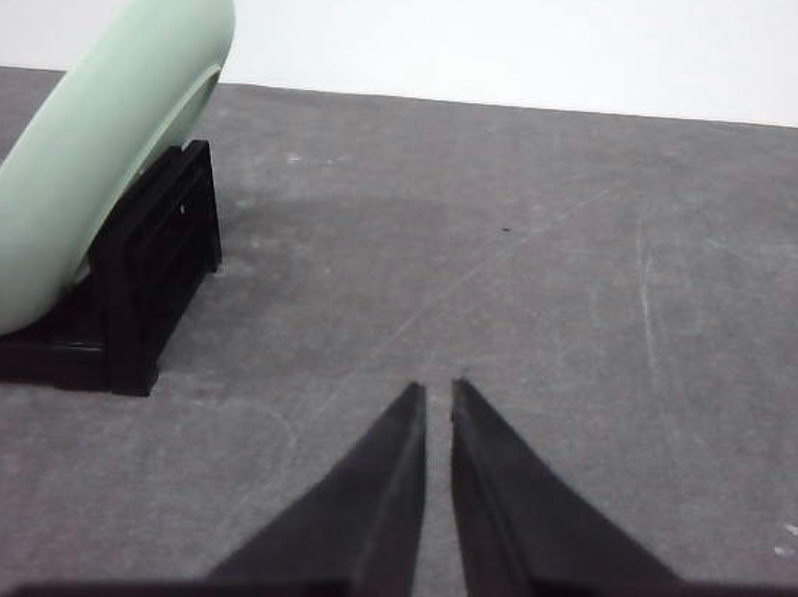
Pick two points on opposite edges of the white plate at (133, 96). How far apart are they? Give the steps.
Physical size ≈ 4.3 cm
Opposite edges: (39, 110), (132, 181)
Size in pixels = √((132 − 39)² + (181 − 110)²) = 117 px
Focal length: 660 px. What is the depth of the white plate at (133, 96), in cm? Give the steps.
Distance from the camera = focal length × physical size / size in pixels = 660 × 4.3 / 117 = 24.3 cm
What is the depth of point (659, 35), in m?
0.693
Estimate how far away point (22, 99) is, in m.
0.614
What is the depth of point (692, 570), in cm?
24.3
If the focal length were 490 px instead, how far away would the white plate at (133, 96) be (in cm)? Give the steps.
Distance from the camera = focal length × physical size / size in pixels = 490 × 4.3 / 117 = 18.0 cm
